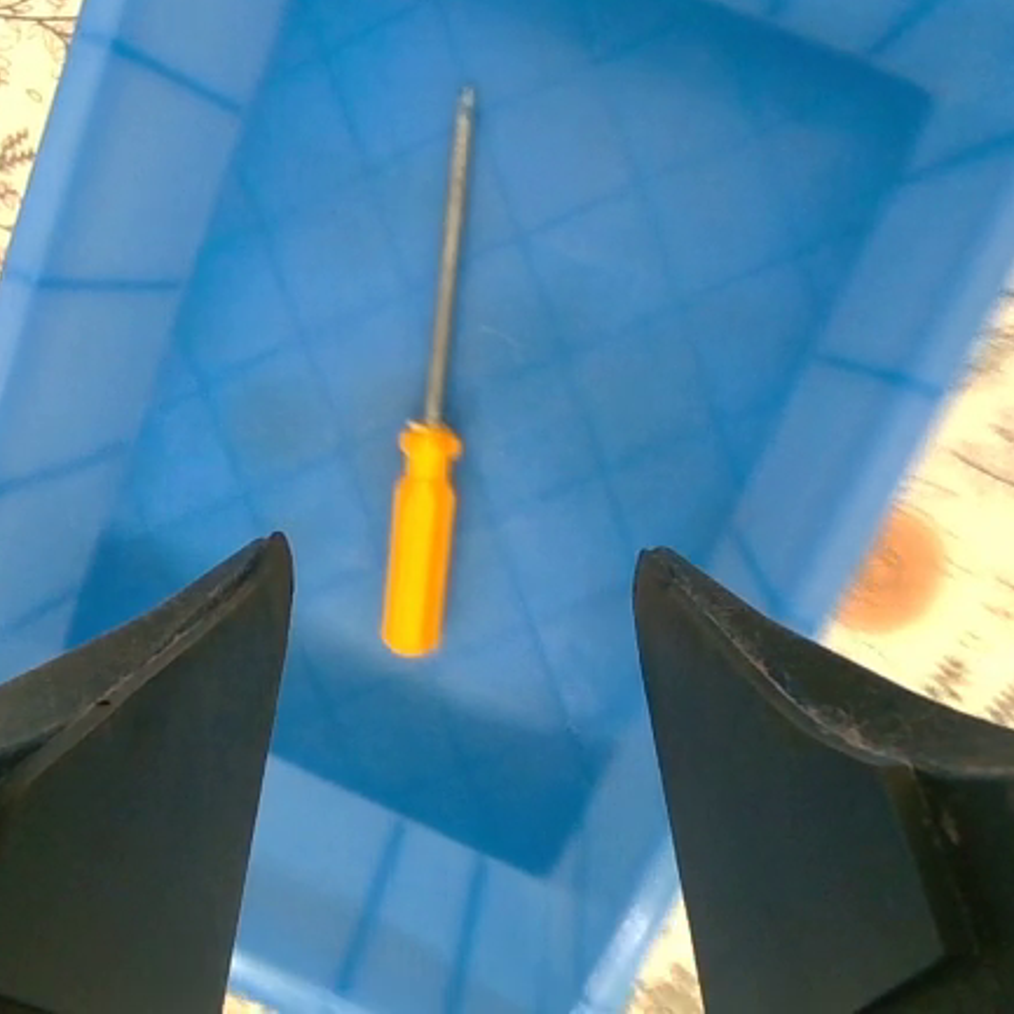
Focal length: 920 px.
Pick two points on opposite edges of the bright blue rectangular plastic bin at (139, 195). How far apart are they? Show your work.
Real span ≈ 20.0 cm
Edge pixels: (50, 120), (862, 558)
Apparent span = √((862 − 50)² + (558 − 120)²) = 923 px
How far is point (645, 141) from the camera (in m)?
0.259
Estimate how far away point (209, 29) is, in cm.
23.2
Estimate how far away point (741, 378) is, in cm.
26.7
